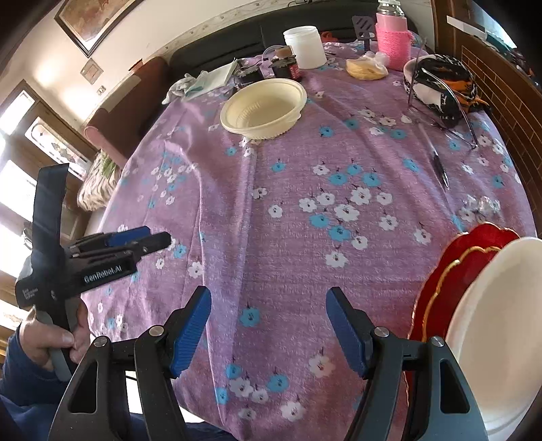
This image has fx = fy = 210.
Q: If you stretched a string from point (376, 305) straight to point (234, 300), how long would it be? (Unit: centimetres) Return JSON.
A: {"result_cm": 15.0}
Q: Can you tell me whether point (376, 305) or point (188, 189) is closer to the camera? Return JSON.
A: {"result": "point (376, 305)"}
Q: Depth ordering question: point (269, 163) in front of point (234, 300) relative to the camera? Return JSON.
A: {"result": false}
